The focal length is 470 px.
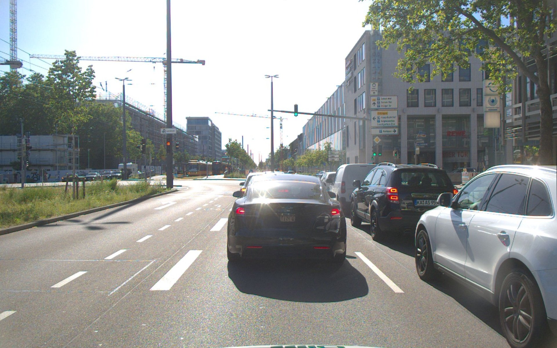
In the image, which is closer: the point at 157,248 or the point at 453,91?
the point at 157,248

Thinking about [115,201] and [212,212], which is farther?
[115,201]

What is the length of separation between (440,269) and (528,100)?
96.9 ft

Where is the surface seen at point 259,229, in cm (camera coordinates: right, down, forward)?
(-35, 84, 703)

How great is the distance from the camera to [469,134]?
69.4m

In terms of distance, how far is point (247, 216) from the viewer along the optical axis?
7.27 metres

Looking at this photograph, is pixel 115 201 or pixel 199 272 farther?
pixel 115 201

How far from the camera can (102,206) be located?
17.3 meters

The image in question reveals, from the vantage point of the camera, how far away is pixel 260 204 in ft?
23.8

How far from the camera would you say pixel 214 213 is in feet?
53.9

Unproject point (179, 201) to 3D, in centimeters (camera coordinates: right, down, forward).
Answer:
(-482, 136, 2187)

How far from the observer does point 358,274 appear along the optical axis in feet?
22.9

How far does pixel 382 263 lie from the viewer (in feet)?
25.9

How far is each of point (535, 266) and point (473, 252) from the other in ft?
4.42

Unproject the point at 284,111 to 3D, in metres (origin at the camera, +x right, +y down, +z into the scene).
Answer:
(0.11, -4.23, 34.80)

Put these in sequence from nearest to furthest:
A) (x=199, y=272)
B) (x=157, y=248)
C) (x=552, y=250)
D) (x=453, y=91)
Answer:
1. (x=552, y=250)
2. (x=199, y=272)
3. (x=157, y=248)
4. (x=453, y=91)

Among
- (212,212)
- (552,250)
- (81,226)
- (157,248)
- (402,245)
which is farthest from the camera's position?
(212,212)

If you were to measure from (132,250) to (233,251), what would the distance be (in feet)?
7.92

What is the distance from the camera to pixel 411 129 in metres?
72.6

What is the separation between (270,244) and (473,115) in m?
68.7

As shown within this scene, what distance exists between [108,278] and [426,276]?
4537mm

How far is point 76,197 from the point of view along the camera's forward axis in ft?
63.0

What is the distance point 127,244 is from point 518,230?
24.3ft
